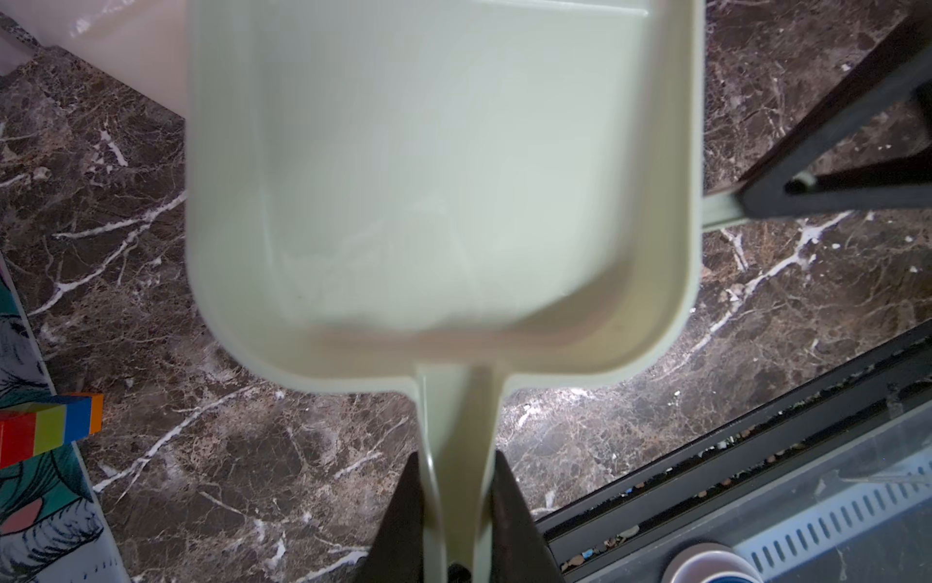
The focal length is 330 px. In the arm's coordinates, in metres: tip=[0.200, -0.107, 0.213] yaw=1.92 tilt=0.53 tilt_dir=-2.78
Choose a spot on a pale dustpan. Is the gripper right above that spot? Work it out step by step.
Pale dustpan: at (444, 161)
Going straight down, the gripper lands at: (454, 471)
Gap right in the image ≈ -0.002 m
Gap up in the image ≈ 0.082 m
Image right, in the arm's axes = (cos(yaw), sin(yaw)) = (cos(1.92), sin(1.92)) = (-0.342, 0.940)
Image up, in the arm's axes = (-sin(yaw), cos(yaw)) = (-0.940, -0.342)
Move = gap right × image right + gap up × image up = -0.002 × (-0.342, 0.940) + 0.082 × (-0.940, -0.342) = (-0.076, -0.030) m
Target = tip + move = (0.200, -0.107) + (-0.076, -0.030) = (0.124, -0.137) m
Length of the move = √((-0.076)² + (-0.030)²) = 0.082 m
Lined up (within 0.02 m)? 0.082 ≥ 0.02, so no
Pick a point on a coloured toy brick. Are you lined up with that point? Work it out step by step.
Coloured toy brick: at (95, 397)
Going straight down, the gripper lands at: (454, 471)
Gap right in the image ≈ -0.326 m
Gap up in the image ≈ -0.032 m (as if seen from straight overhead; perspective puts the point's pixel above the landing spot)
Image right, in the arm's axes = (cos(yaw), sin(yaw)) = (cos(1.92), sin(1.92)) = (-0.342, 0.940)
Image up, in the arm's axes = (-sin(yaw), cos(yaw)) = (-0.940, -0.342)
Move = gap right × image right + gap up × image up = -0.326 × (-0.342, 0.940) + (-0.032) × (-0.940, -0.342) = (0.142, -0.295) m
Target = tip + move = (0.200, -0.107) + (0.142, -0.295) = (0.342, -0.402) m
Length of the move = √(0.142² + (-0.295)²) = 0.327 m
Lined up (within 0.02 m)? 0.327 ≥ 0.02, so no
